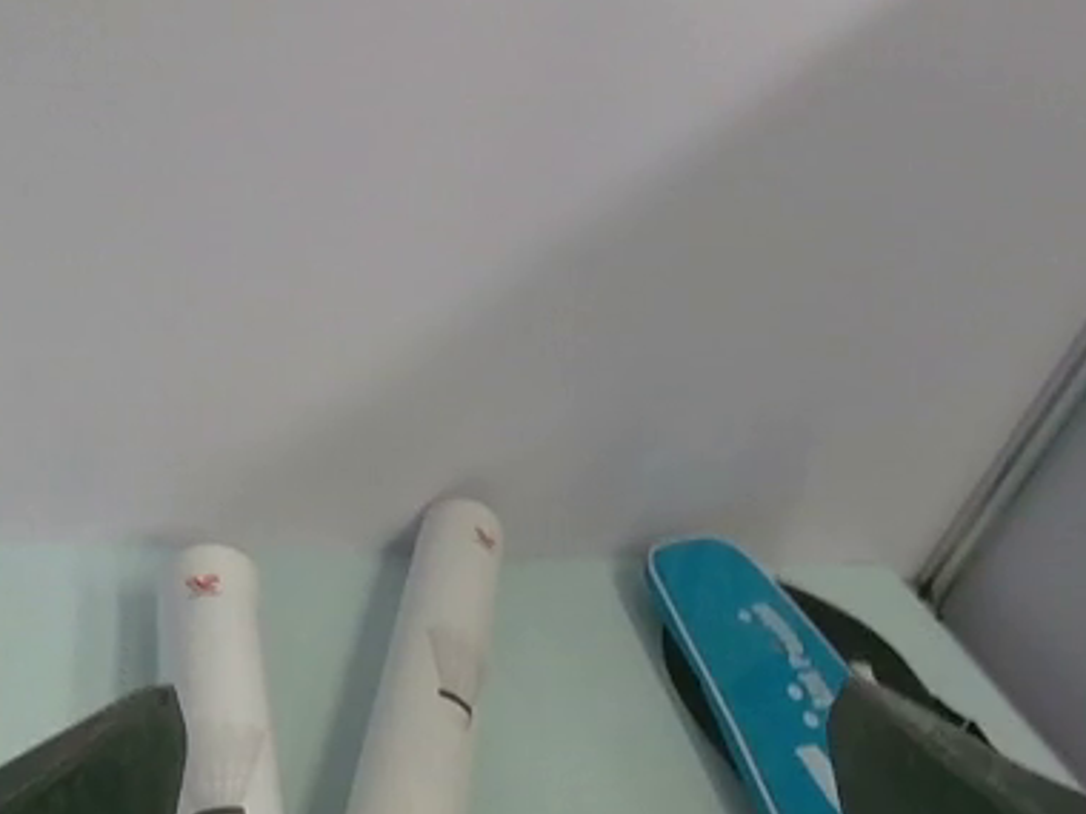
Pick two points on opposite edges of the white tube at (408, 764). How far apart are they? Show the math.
Physical span ~ 6.0 cm
Opposite edges: (360, 756), (467, 774)
Apparent span = sqrt((467 - 360)**2 + (774 - 756)**2) = 109 px
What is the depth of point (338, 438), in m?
0.781
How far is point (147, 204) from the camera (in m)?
0.624
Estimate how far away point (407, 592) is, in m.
0.753
